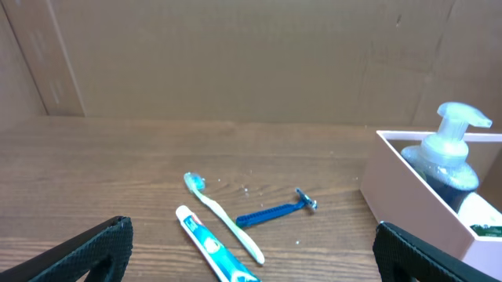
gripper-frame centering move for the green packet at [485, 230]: 26.9 cm right, 14.8 cm down
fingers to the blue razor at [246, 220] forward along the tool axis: 17.0 cm
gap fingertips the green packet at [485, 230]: 34.0 cm
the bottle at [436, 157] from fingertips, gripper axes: 19.1 cm right, 5.7 cm down, 15.7 cm forward
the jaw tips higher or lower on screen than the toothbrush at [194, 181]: lower
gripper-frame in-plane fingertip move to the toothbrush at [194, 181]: 8.8 cm left, 15.0 cm down
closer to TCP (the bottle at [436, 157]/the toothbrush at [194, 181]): the bottle
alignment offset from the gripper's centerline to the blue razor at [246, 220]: 0.7 cm left, 15.5 cm down
